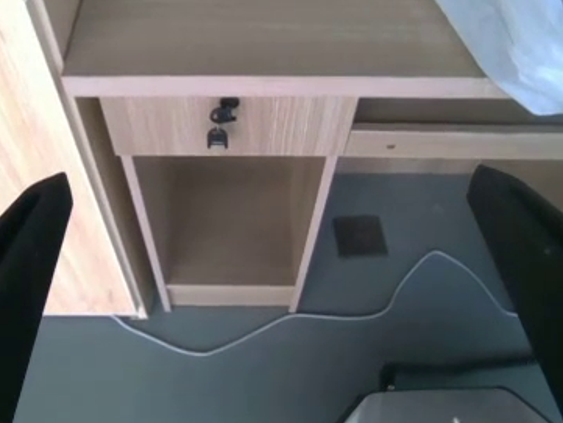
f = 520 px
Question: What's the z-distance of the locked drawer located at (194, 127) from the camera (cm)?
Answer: Close to 62.3 cm.

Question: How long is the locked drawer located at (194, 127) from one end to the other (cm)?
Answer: Around 29.7 cm long.

